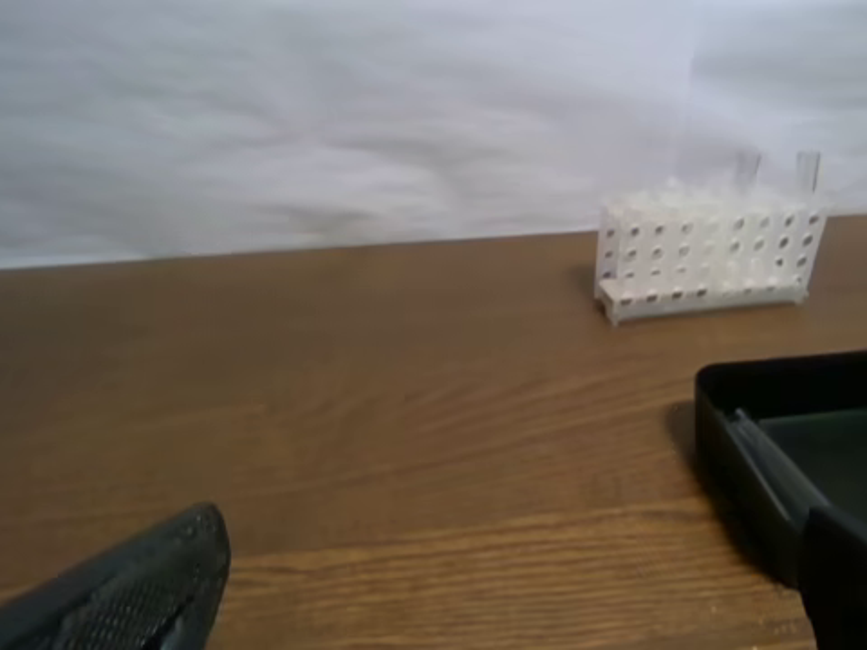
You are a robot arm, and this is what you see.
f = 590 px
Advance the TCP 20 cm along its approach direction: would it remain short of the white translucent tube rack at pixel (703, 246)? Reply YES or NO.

YES

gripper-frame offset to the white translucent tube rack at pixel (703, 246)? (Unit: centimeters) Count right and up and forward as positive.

[12.9, -7.5, 37.7]

